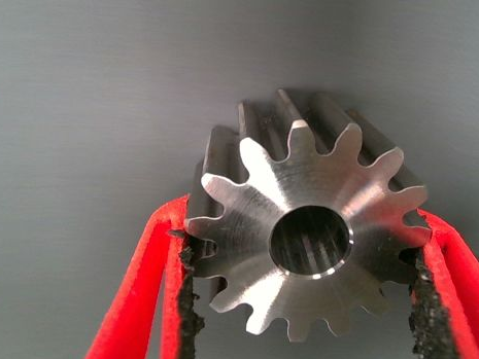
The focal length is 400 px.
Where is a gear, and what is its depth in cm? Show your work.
Location: (310, 234)
Edges: (202, 184), (412, 273)
Size in pixels = sqrt((412 - 202)^2 + (273 - 184)^2) = 228 px
True size: about 4.5 cm
Distance = focal length * true size / size in pixels = 400 * 4.5 / 228 = 7.9 cm
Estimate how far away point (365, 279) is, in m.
0.080
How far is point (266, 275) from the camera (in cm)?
7.8
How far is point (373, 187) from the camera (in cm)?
7.5
